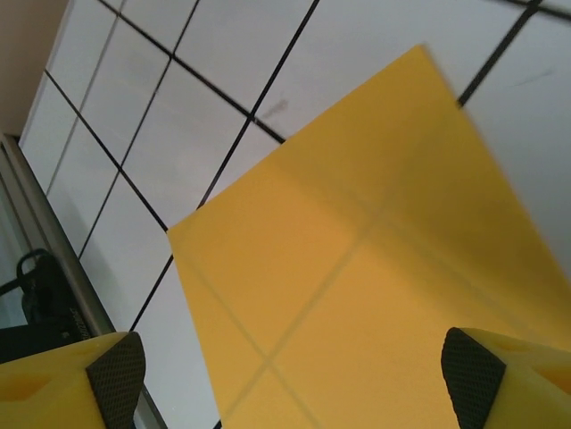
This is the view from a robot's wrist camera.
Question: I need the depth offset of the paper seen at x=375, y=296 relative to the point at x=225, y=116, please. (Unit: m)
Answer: about -0.063 m

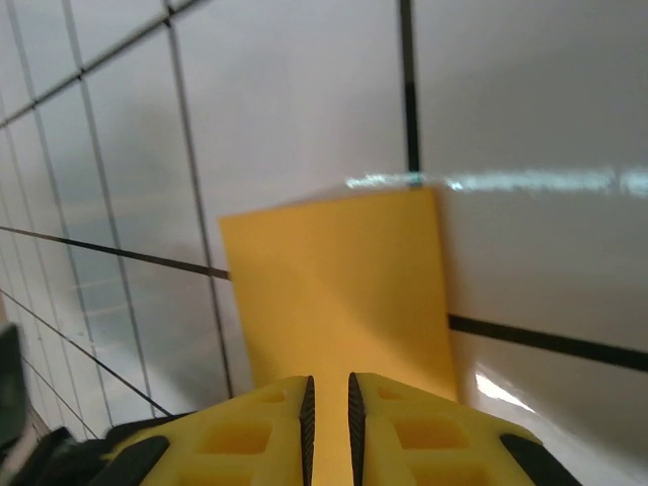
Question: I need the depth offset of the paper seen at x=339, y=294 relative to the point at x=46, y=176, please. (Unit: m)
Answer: about -0.180 m

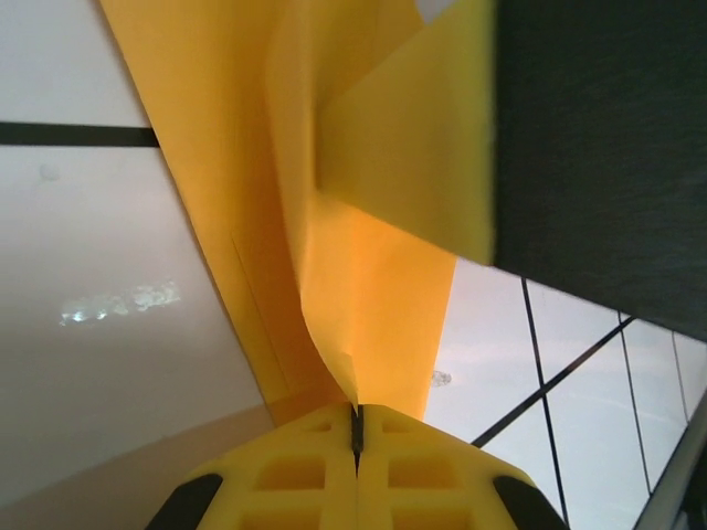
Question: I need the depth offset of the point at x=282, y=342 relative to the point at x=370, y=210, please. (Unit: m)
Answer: about 0.022 m

